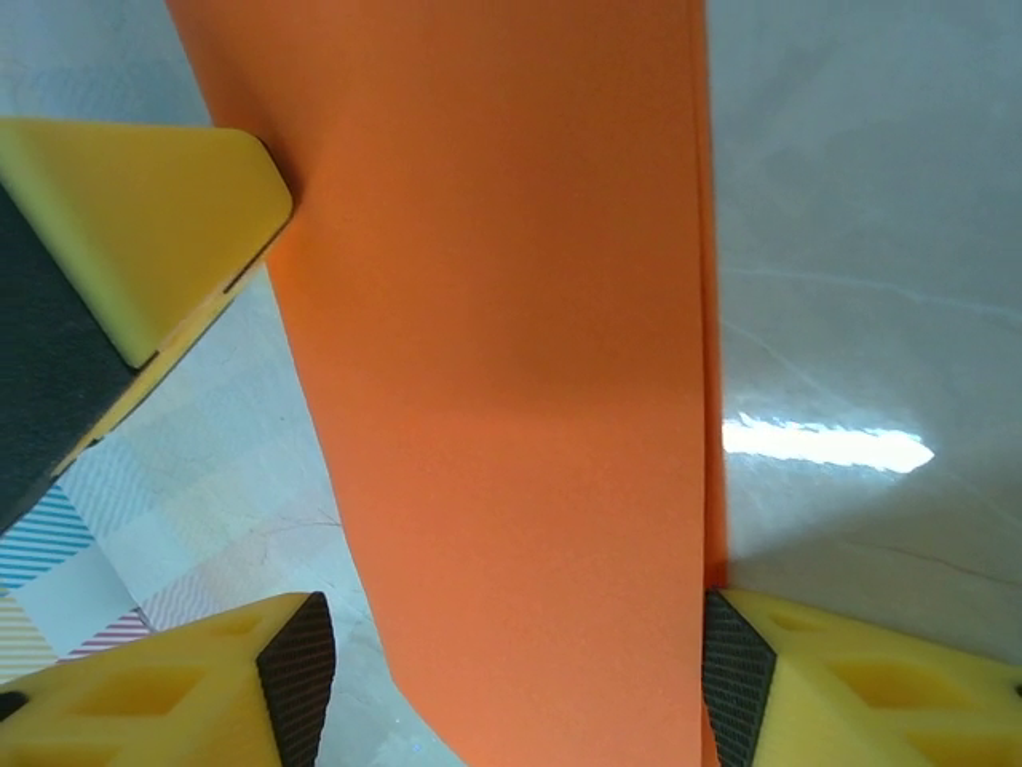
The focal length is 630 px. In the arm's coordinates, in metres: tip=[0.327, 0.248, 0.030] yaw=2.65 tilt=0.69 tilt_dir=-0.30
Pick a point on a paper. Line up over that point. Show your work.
Paper: pixel (511, 400)
Spot straight below the gripper: (576, 553)
Offset right in the image: about -0.014 m
Offset up in the image: about 0.024 m
Image right, in the arm's axes = (cos(yaw), sin(yaw)) = (cos(2.65), sin(2.65)) = (-0.882, 0.472)
Image up, in the arm's axes = (-sin(yaw), cos(yaw)) = (-0.472, -0.882)
Move = offset right * image right + offset up * image up = -0.014 * (-0.882, 0.472) + 0.024 * (-0.472, -0.882) = (0.001, -0.028) m
Goal = tip + move = (0.327, 0.248) + (0.001, -0.028) = (0.328, 0.220) m
Length of the move = sqrt(0.001^2 + (-0.028)^2) = 0.028 m
Lined up before the move (within 0.02 m)? 0.028 >= 0.02, so no
